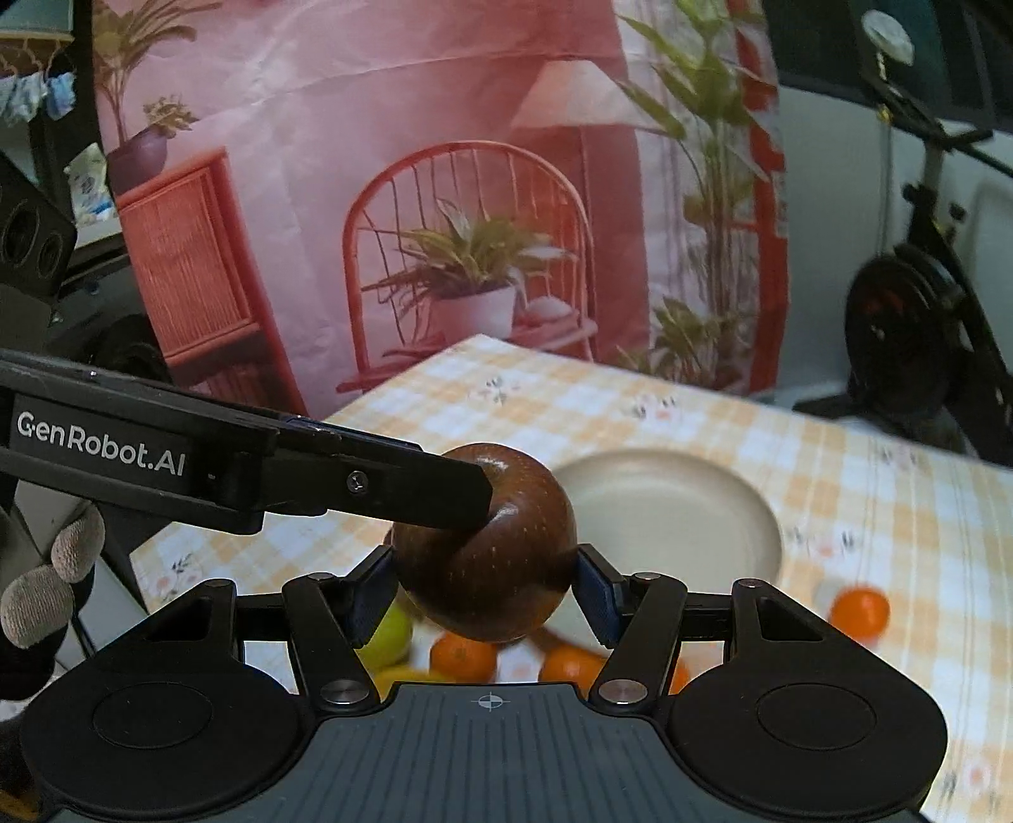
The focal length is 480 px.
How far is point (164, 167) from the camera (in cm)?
49.6
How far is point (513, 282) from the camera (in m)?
0.75
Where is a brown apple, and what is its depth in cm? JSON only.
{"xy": [490, 584], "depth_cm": 12.0}
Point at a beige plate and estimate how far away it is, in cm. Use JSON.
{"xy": [670, 513], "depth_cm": 34.0}
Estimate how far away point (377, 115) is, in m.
0.56
